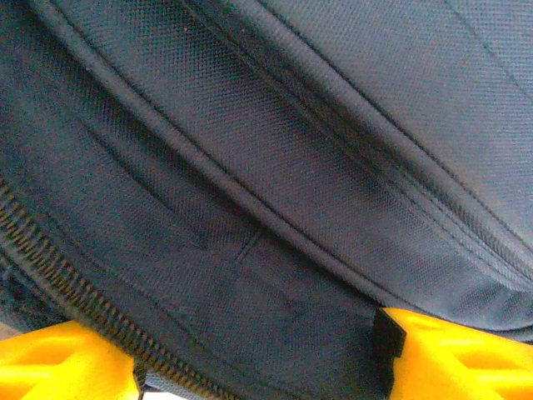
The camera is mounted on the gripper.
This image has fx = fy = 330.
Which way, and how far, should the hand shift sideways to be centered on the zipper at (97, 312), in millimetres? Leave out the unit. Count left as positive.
35
